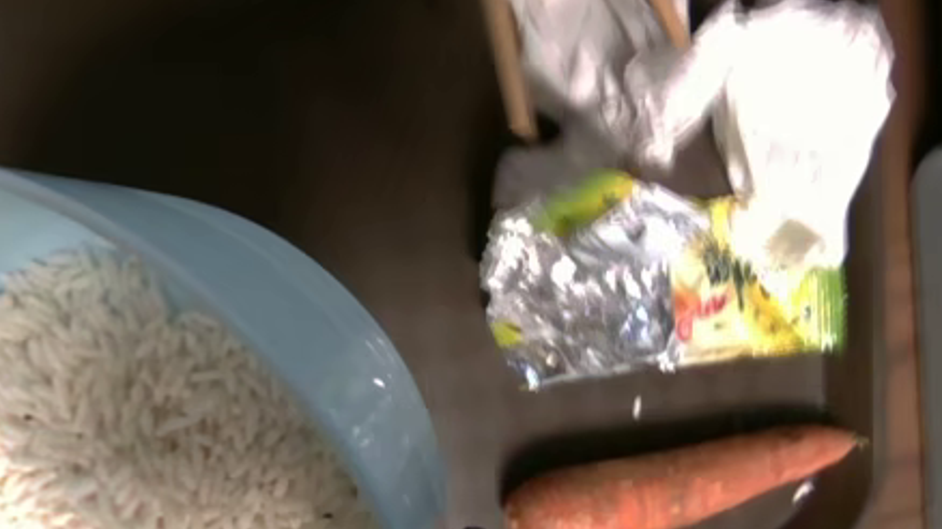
### How wide should I open the fingers to get around the carrot? In mm, please. Tell me briefly.
Just about 23 mm.

### Give me the range from the camera to the carrot. In mm, please. Tell me briefly.
Looks like 210 mm.

